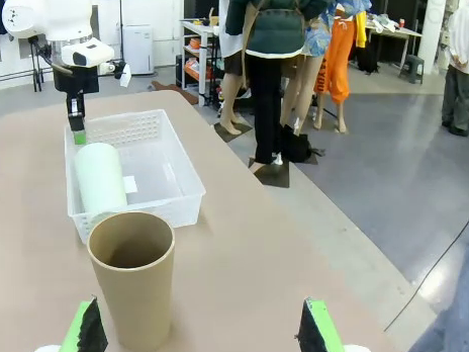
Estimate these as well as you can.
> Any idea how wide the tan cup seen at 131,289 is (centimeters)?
7.3
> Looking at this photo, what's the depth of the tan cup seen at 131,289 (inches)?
13.3
